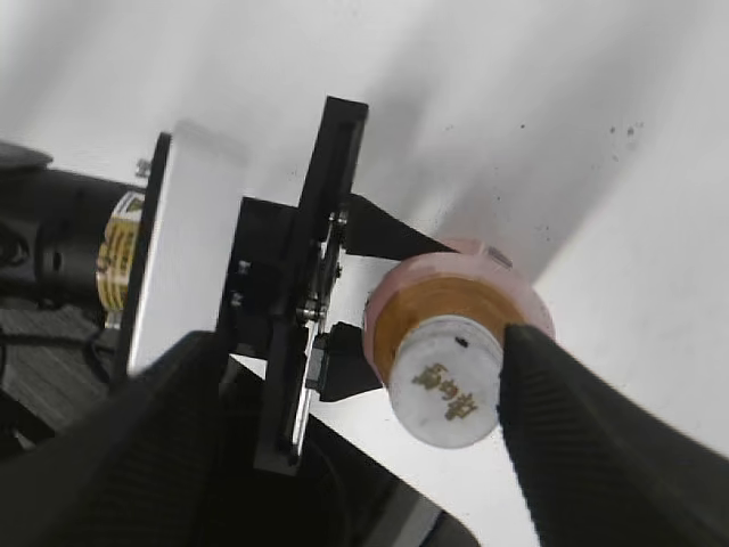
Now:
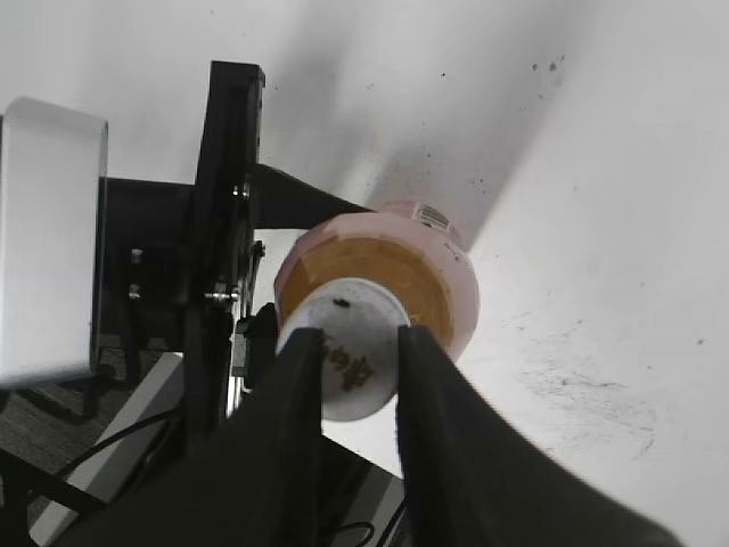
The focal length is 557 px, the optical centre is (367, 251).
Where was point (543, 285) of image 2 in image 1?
[597, 338]
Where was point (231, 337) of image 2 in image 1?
[306, 351]
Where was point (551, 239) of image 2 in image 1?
[610, 294]
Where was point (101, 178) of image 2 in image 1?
[243, 198]
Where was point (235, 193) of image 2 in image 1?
[330, 218]
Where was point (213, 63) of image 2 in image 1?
[328, 98]
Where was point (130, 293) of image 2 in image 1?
[232, 301]
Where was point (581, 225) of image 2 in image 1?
[642, 284]
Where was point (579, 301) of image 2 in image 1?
[631, 358]
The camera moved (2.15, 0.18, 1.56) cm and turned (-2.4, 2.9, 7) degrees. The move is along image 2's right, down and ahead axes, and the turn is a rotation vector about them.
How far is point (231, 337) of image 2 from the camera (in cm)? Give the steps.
In image 1: (306, 351)
Lens distortion: small
Corrected for the turn = (306, 351) rotated by (2.4, -2.9, -7) degrees = (289, 336)
Shift in x = 289 − 231 = 58 px
Pixels from centre = 289 − 367 = -78 px
Depth = (focal length × move right − pixels from centre × move ahead) / shift = (557 × 2.15 − (-78) × 1.56) / 58 = (1197.55 − (-121.68)) / 58 = 1319.23 / 58 = 22.7 cm
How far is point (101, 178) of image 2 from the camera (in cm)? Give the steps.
In image 1: (243, 198)
Lens distortion: small
Corrected for the turn = (243, 198) rotated by (2.4, -2.9, -7) degrees = (205, 191)
Shift in x = 205 − 101 = 104 px
Pixels from centre = 205 − 367 = -162 px
Depth = (focal length × move right − pixels from centre × move ahead) / shift = (557 × 2.15 − (-162) × 1.56) / 104 = (1197.55 − (-252.72)) / 104 = 1450.27 / 104 = 13.9 cm
